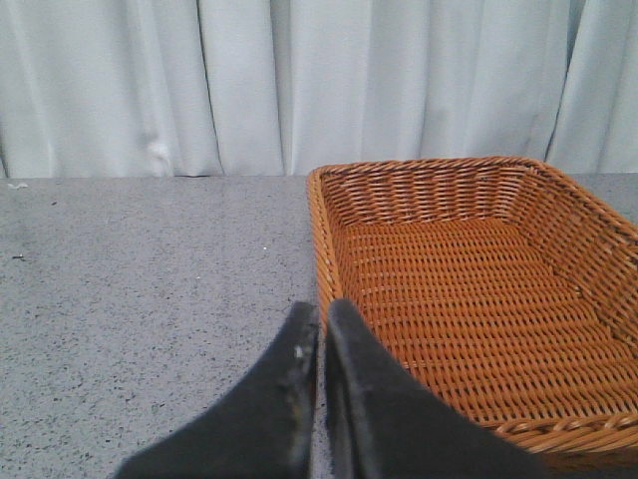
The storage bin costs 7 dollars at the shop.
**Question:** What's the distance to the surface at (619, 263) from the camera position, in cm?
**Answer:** 36.4

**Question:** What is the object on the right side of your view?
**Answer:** A woven basket

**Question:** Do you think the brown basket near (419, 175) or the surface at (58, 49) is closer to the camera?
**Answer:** brown basket near (419, 175)

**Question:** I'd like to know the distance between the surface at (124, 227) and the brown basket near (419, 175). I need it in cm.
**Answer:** 31.6

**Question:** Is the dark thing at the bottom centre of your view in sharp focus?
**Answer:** No, it's blurry, while the scene behind it is much sharper.

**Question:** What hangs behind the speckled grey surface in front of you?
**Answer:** A white curtain

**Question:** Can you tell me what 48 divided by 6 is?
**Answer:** 8

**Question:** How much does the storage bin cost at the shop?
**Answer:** The storage bin costs 7 dollars.

